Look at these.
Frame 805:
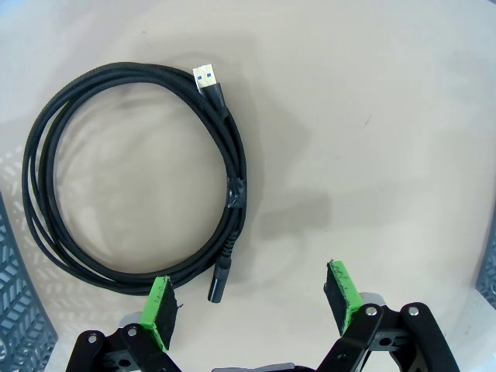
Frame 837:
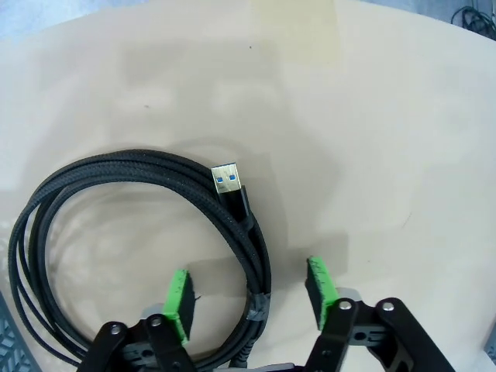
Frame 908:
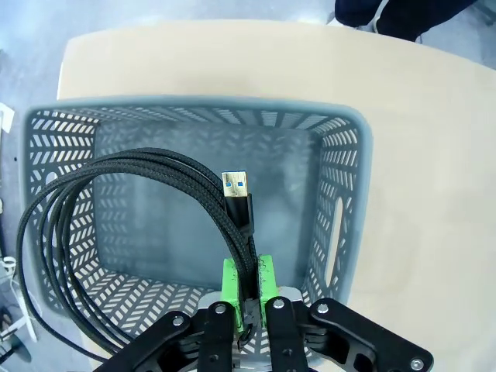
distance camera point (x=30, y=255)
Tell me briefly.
The camera is 22.9 cm from point (x=30, y=255).
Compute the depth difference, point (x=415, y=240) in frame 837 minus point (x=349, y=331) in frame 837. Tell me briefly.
Something like 8.5 cm.
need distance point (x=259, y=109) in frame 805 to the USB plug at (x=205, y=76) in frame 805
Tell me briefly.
I get 4.3 cm.
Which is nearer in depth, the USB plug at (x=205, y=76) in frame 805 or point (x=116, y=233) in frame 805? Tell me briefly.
The USB plug at (x=205, y=76) in frame 805, it seems.
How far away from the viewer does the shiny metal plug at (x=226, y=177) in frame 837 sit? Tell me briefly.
It's 12.9 cm away.
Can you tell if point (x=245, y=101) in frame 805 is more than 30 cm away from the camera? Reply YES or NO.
NO.
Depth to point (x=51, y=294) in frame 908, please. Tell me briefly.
Roughly 24.8 cm from the viewpoint.
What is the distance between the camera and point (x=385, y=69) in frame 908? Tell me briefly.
I'd estimate 29.8 cm.
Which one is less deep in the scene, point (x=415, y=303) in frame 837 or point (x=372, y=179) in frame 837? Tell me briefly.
Closer: point (x=372, y=179) in frame 837
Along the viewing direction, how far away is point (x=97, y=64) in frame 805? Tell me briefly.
About 15.7 cm.
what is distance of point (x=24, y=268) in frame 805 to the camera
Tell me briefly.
Roughly 19.7 cm.
